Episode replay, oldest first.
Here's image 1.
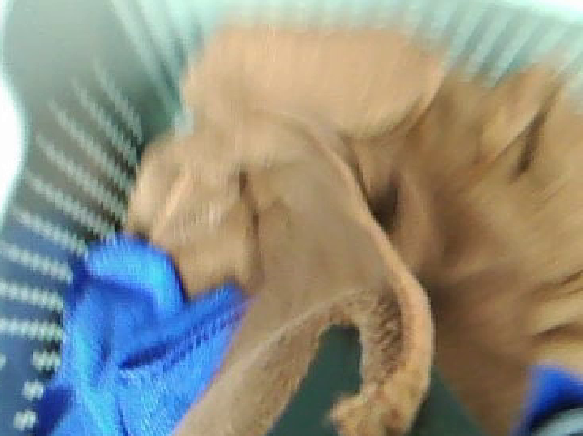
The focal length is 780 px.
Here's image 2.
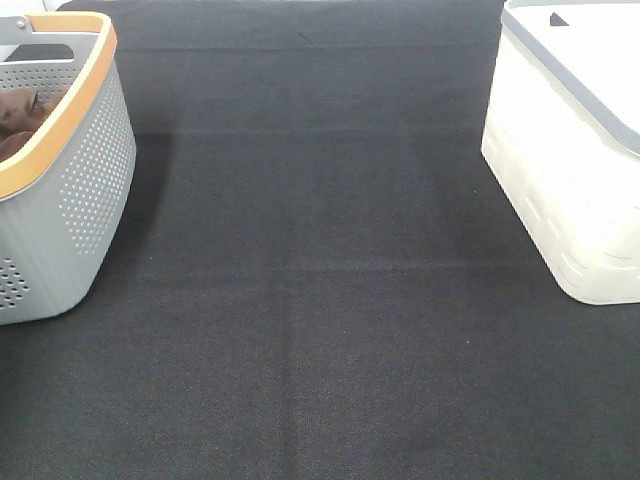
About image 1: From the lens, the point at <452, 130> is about 0.321 m away.
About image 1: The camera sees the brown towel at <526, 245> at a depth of 0.313 m.
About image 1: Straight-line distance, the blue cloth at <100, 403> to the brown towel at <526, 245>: 0.173 m.
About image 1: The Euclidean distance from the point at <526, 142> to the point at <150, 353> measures 0.171 m.
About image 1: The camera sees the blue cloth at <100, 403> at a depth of 0.288 m.
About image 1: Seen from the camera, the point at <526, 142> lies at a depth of 0.318 m.
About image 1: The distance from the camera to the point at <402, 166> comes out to 0.320 m.
